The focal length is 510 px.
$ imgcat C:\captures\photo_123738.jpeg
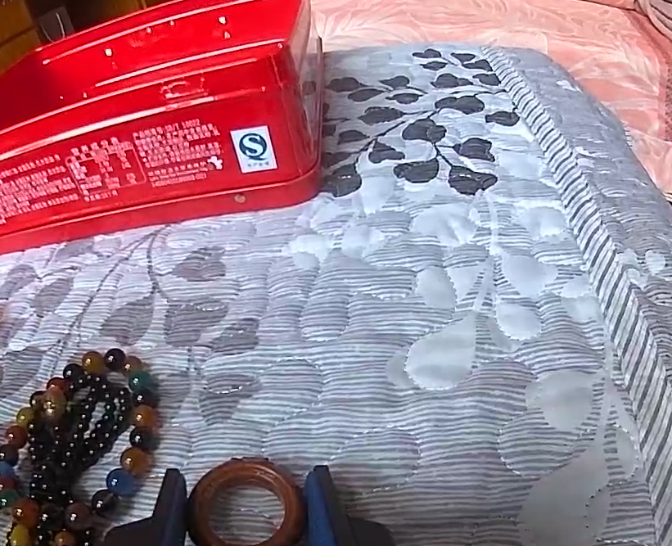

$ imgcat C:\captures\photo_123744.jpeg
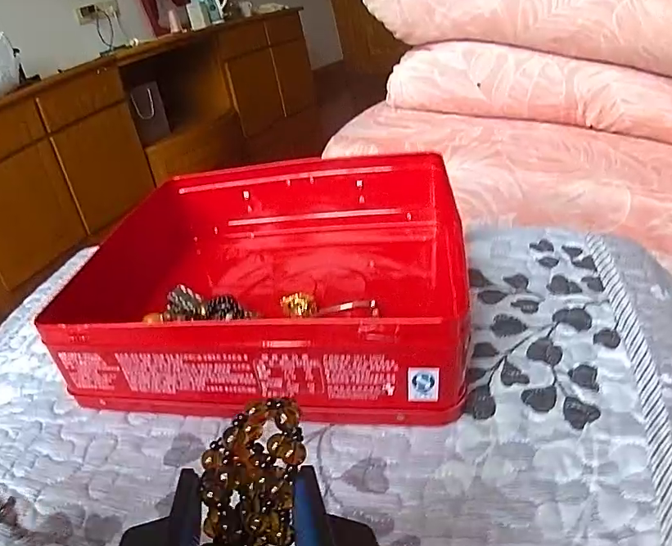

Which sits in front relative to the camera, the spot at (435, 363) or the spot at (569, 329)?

spot at (435, 363)

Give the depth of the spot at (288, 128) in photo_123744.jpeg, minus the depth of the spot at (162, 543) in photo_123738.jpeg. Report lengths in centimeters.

254.6

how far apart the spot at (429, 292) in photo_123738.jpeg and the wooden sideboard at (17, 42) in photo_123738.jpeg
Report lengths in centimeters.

189.4

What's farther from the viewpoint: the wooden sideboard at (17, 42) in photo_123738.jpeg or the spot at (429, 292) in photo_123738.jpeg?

wooden sideboard at (17, 42) in photo_123738.jpeg

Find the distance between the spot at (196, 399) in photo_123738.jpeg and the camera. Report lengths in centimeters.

14.7

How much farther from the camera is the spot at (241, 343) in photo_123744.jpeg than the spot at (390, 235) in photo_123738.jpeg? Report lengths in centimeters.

4.3

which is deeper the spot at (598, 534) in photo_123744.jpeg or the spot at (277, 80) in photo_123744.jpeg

spot at (277, 80) in photo_123744.jpeg

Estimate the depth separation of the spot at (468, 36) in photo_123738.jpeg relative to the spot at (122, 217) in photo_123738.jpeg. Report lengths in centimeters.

40.1

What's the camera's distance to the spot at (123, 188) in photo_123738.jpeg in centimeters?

20.8

